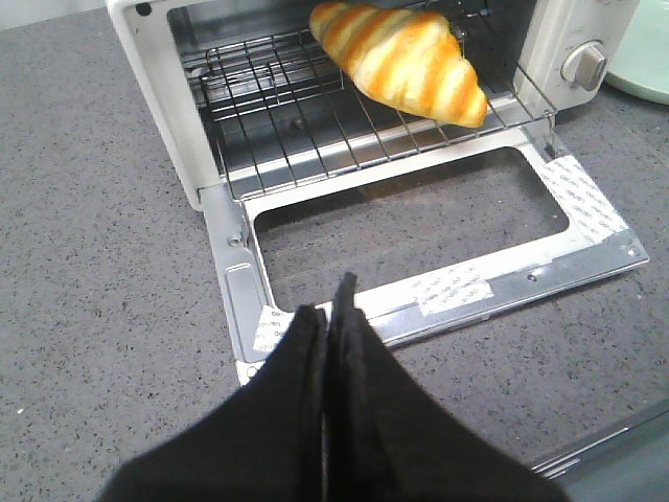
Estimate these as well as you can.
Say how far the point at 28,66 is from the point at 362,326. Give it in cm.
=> It comes to 61.1 centimeters.
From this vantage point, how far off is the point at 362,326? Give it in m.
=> Roughly 0.108 meters from the viewpoint.
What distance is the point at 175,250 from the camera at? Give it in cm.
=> About 41.3 centimeters.
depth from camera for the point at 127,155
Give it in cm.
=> I'd say 48.1 centimeters.
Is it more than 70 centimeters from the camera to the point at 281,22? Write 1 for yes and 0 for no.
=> 0
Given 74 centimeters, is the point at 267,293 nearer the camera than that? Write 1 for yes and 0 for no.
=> 1
